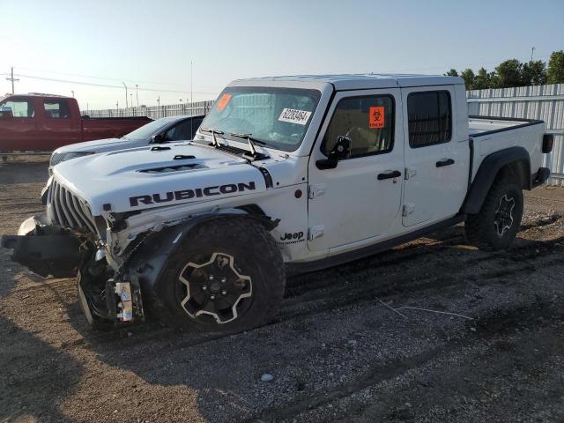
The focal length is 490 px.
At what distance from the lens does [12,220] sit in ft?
24.5

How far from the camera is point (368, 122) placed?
172 inches

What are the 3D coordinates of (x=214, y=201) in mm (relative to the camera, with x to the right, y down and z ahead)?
(-487, -73, 3545)

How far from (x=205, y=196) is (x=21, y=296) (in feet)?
7.33

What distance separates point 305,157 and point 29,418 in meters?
2.54

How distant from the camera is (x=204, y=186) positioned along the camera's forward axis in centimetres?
350

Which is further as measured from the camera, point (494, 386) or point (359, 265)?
point (359, 265)

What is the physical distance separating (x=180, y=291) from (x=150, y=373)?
1.87ft

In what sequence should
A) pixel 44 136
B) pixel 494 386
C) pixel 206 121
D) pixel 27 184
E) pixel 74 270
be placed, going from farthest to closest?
pixel 44 136 → pixel 27 184 → pixel 206 121 → pixel 74 270 → pixel 494 386

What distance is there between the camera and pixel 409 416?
2842mm

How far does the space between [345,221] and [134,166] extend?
1.80m

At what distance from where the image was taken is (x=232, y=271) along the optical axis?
141 inches

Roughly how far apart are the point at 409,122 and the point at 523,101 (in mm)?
8270

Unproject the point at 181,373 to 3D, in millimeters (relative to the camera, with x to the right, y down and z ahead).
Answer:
(-670, 1074, 3262)

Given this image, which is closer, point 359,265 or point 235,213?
point 235,213

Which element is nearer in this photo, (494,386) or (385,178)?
(494,386)

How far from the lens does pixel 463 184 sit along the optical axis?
209 inches

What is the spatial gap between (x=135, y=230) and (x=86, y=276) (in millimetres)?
622

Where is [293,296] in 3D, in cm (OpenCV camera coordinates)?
(11, 79, 458)

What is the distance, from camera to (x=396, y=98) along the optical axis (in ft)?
14.9

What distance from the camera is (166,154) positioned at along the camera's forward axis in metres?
4.36

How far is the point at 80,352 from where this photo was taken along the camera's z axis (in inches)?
138

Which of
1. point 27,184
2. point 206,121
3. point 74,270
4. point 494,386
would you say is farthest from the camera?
point 27,184
